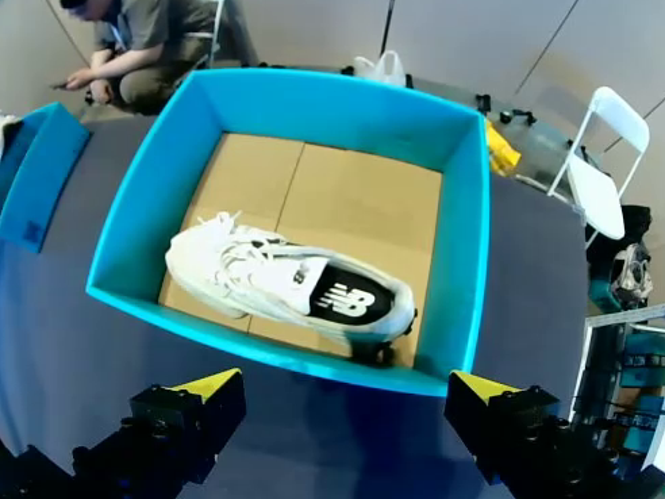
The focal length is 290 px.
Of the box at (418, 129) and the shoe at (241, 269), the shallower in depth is the shoe.
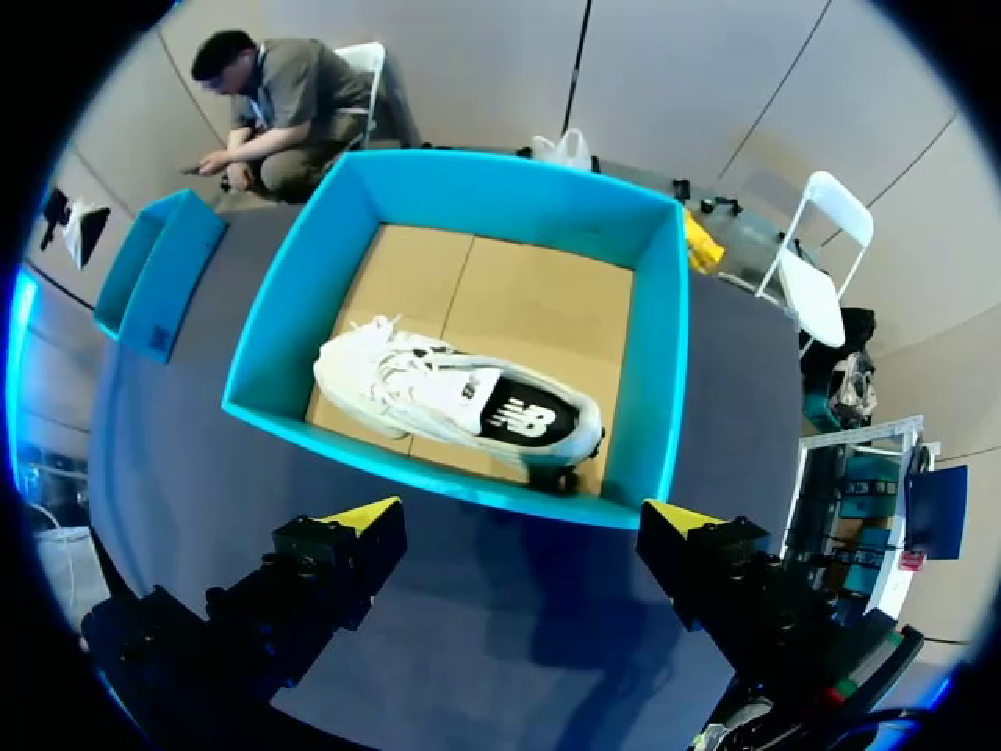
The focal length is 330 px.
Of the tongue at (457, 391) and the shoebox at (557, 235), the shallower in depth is the tongue.
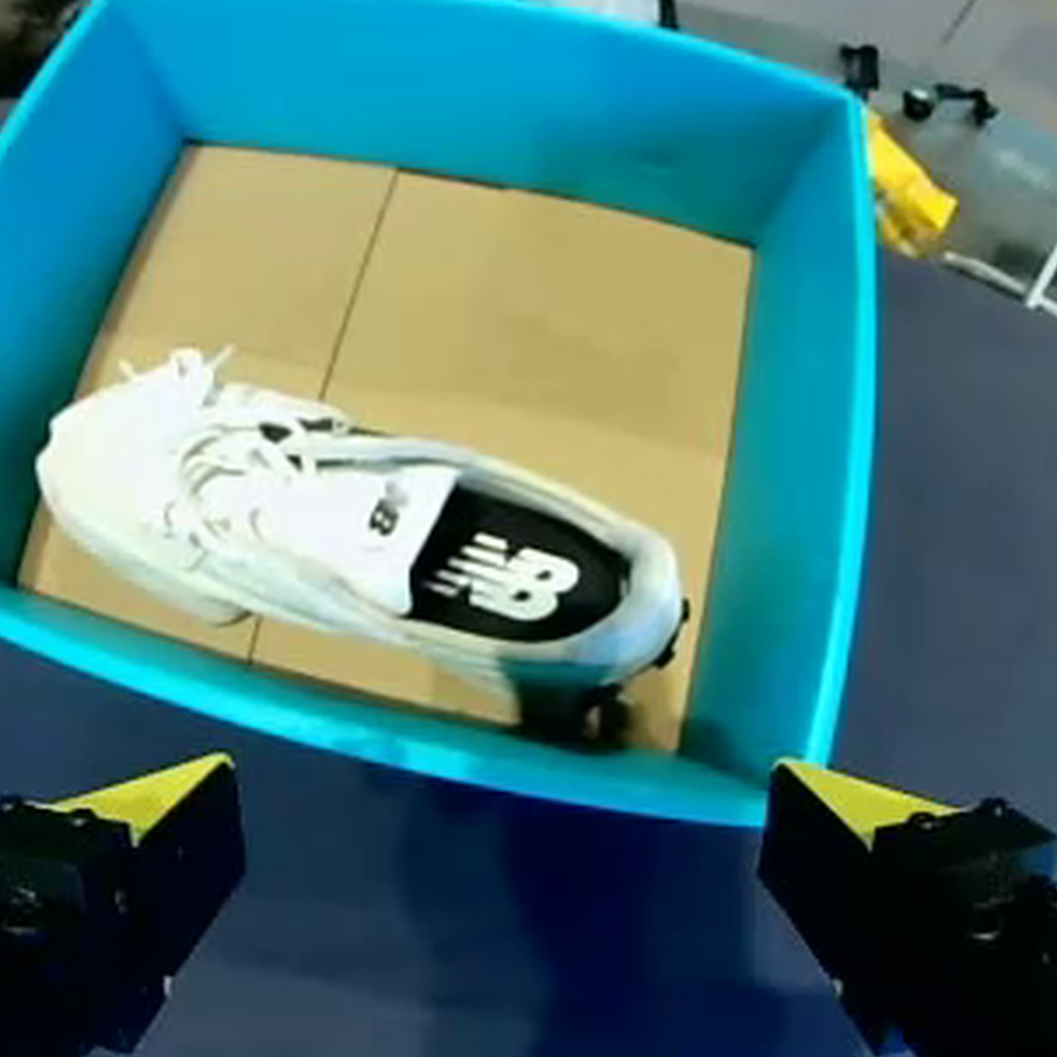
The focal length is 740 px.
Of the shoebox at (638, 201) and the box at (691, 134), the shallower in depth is the box.
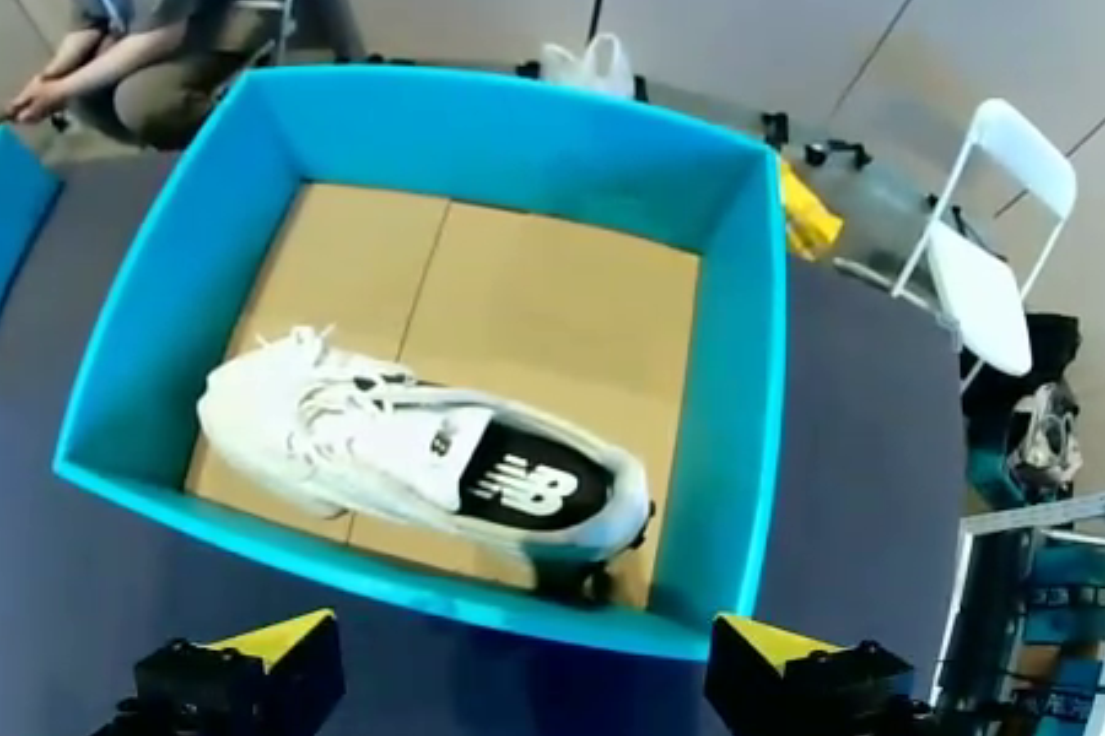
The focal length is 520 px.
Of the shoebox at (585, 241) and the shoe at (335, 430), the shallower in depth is the shoe.
